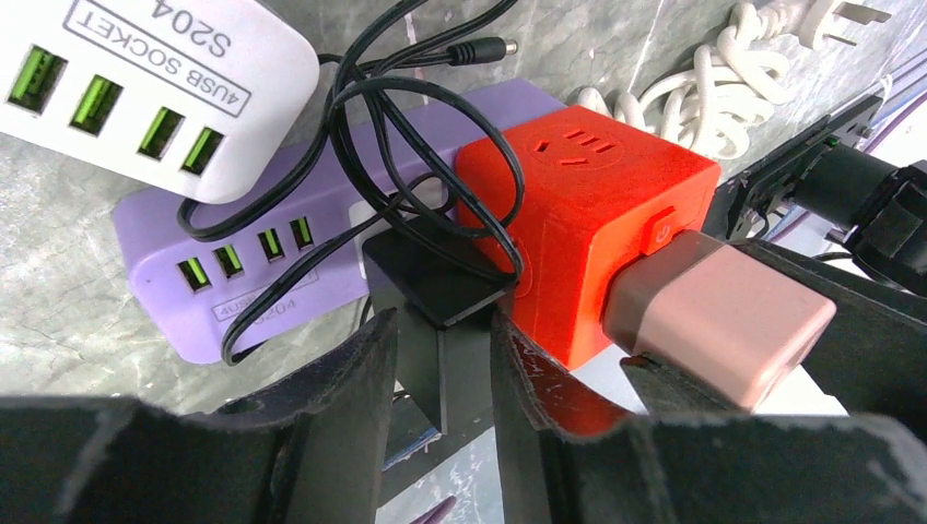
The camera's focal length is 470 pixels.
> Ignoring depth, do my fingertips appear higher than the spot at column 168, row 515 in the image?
yes
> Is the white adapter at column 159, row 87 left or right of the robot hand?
left
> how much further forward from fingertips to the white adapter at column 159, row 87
0.4 in
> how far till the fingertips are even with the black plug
3.4 in
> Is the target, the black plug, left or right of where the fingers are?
right
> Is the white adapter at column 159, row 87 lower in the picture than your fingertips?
no
